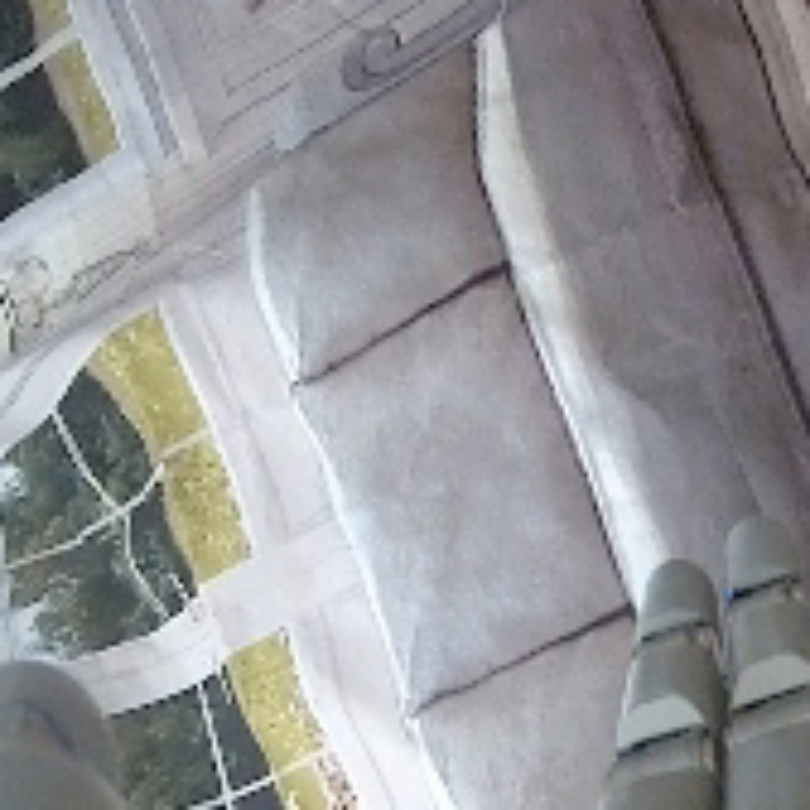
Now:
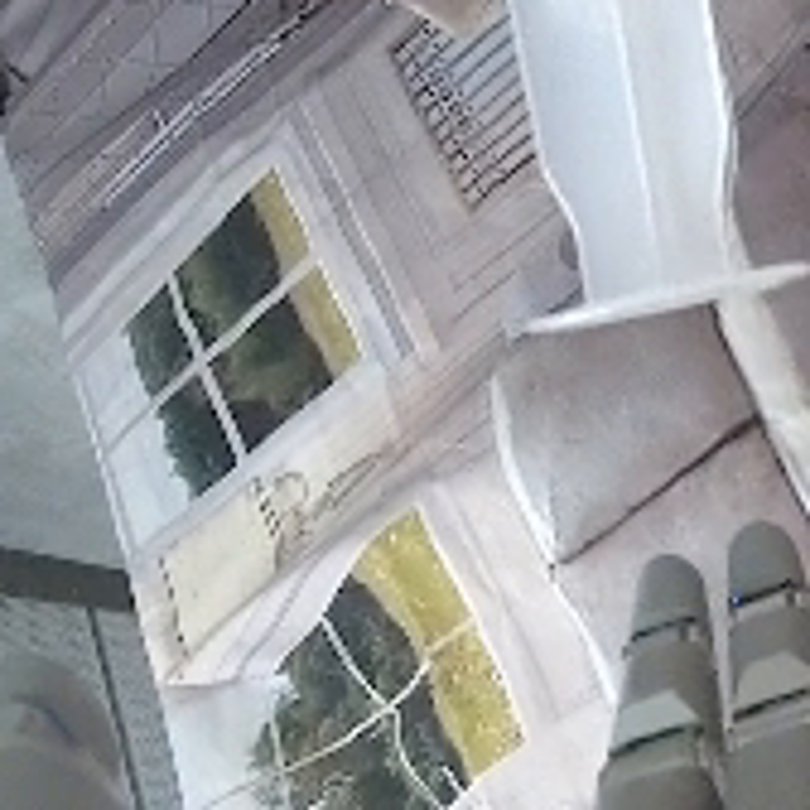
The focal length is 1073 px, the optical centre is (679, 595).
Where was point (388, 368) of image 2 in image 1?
[148, 164]
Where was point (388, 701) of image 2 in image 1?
[119, 505]
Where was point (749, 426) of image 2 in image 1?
[497, 272]
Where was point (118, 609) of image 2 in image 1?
out of view
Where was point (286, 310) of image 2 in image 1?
[40, 82]
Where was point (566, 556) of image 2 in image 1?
[309, 376]
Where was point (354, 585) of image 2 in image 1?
[89, 381]
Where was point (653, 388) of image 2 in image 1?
[410, 221]
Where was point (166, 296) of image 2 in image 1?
out of view
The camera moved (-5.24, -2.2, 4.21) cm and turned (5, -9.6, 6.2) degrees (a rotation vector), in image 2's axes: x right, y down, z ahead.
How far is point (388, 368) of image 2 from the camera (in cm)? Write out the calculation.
Match in image 1: (148, 164)
Lens distortion: small, but non-square pixels can throw off triangulation
Depth by eye ≈ 79.1 cm
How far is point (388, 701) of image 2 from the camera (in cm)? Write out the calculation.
Match in image 1: (119, 505)
Lens distortion: small, but non-square pixels can throw off triangulation
Depth by eye ≈ 73.0 cm
